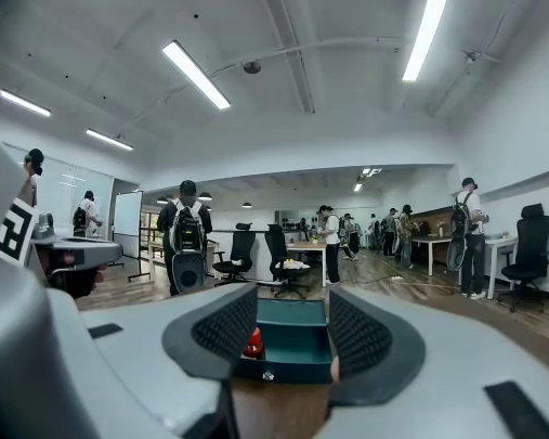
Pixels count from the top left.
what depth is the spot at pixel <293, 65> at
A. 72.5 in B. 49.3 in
A
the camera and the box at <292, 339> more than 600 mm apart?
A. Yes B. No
B
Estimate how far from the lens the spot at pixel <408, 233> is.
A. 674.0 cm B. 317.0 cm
B
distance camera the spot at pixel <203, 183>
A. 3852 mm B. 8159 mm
A
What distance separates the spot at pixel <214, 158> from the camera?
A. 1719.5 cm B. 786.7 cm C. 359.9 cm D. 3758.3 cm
C
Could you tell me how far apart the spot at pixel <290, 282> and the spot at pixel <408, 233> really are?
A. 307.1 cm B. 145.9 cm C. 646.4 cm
A
